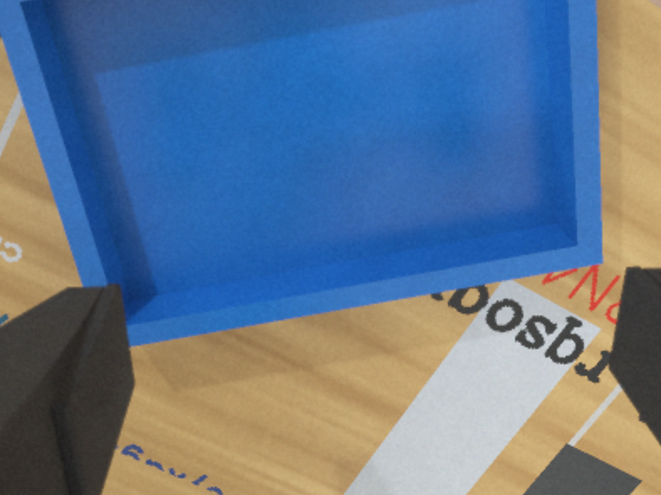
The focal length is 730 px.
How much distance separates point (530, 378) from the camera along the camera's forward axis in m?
0.169

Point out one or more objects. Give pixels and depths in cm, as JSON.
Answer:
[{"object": "tray", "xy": [317, 109], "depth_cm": 13.7}]

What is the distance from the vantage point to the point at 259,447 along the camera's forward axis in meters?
0.171

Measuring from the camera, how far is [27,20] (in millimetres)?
117

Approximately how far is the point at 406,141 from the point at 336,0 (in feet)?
0.097

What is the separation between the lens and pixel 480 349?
6.48 inches

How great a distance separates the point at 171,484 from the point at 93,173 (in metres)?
0.079

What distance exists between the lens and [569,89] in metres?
0.129

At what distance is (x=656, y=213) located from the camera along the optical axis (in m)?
0.155

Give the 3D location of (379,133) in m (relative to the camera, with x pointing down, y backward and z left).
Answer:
(-0.022, -0.140, -0.009)

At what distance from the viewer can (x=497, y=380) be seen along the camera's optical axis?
0.552 feet

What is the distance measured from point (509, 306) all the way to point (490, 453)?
40mm

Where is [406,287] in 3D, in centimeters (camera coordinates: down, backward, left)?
(0.8, -14.1, -1.5)

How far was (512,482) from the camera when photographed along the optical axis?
0.180 metres
